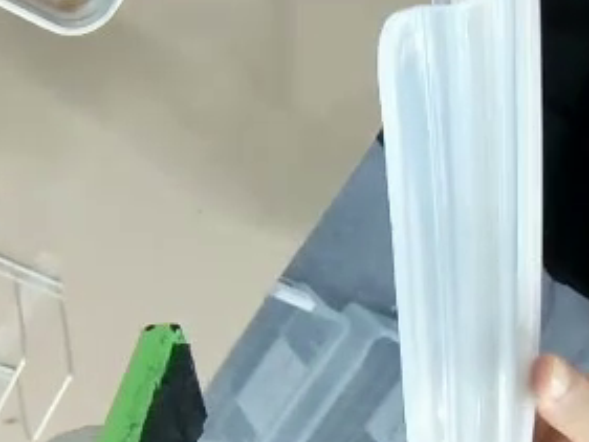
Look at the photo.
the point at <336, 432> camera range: 198cm.
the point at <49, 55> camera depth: 47cm.
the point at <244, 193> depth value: 58cm.
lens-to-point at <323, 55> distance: 55cm.
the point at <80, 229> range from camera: 54cm.
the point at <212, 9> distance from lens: 50cm.
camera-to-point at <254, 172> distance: 57cm.
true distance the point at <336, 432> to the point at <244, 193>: 152cm.
